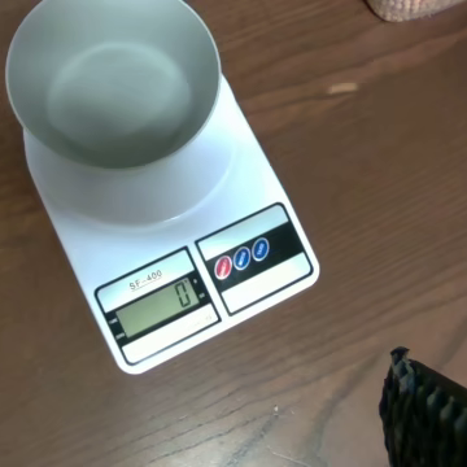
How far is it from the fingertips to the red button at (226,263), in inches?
8
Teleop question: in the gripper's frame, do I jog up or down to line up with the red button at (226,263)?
down
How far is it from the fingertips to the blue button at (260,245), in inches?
8
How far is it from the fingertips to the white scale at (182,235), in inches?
7
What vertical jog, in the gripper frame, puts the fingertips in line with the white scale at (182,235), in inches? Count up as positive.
-2
